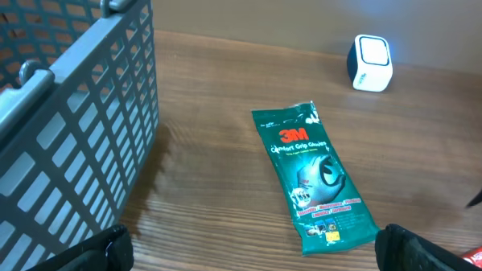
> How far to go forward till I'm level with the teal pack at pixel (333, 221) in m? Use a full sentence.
The fingertips would draw level with the teal pack after a forward move of 0.232 m.
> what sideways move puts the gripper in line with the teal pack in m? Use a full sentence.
Relative to the jaws, the side-to-side position of the teal pack is 0.113 m to the right.
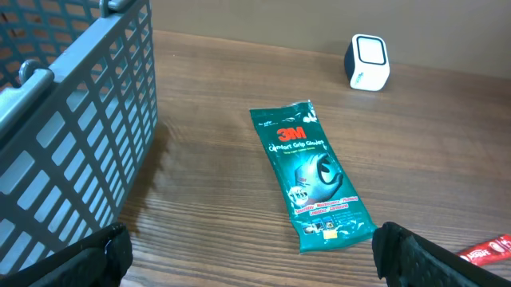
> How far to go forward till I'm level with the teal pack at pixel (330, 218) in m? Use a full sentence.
The fingertips would draw level with the teal pack after a forward move of 0.232 m.
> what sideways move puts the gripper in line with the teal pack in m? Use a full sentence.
Relative to the jaws, the side-to-side position of the teal pack is 0.113 m to the right.
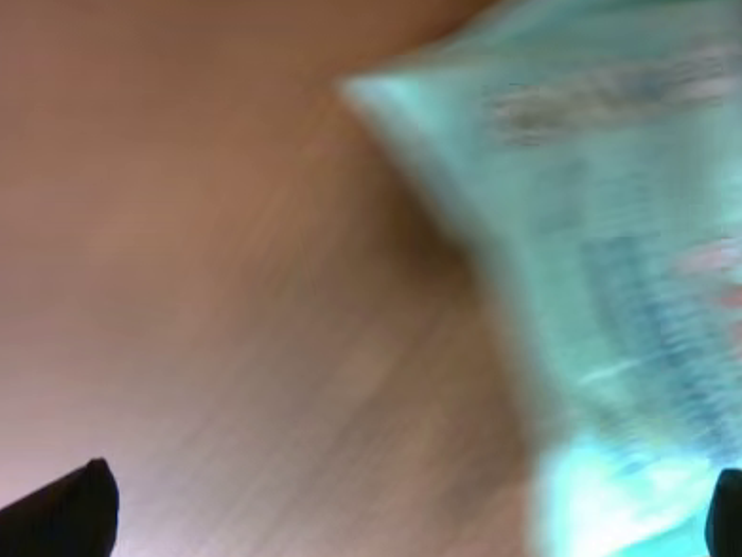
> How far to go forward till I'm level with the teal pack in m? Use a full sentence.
The fingertips would draw level with the teal pack after a forward move of 0.054 m.
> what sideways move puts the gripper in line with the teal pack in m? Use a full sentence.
Relative to the jaws, the side-to-side position of the teal pack is 0.035 m to the right.
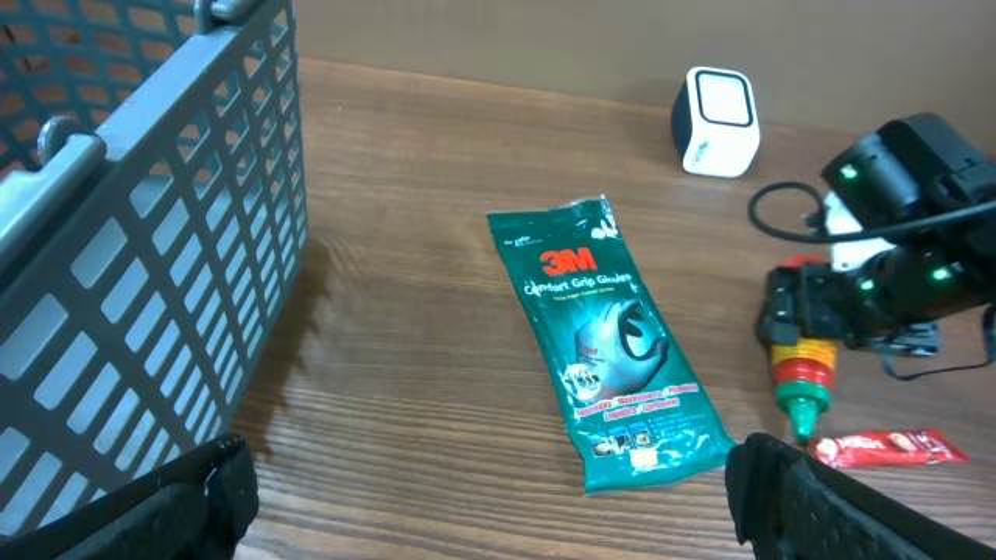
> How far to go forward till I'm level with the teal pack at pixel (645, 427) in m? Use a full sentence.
The fingertips would draw level with the teal pack after a forward move of 0.234 m.
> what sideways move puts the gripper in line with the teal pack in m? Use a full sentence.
Relative to the jaws, the side-to-side position of the teal pack is 0.113 m to the right.
